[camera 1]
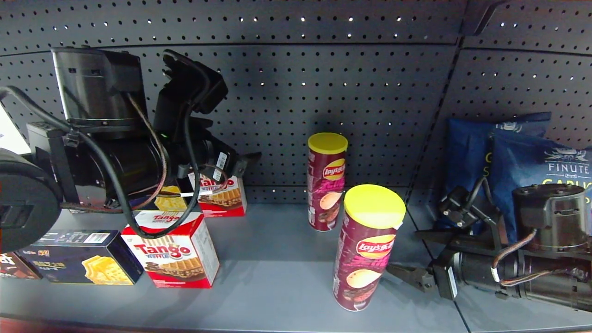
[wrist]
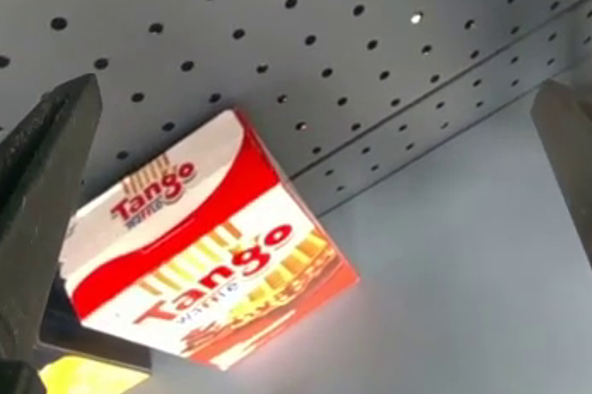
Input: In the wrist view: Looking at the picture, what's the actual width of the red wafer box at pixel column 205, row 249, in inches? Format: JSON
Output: {"estimate_in": 3.9}
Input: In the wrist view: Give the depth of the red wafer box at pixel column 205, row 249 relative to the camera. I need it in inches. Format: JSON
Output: {"estimate_in": 9.0}
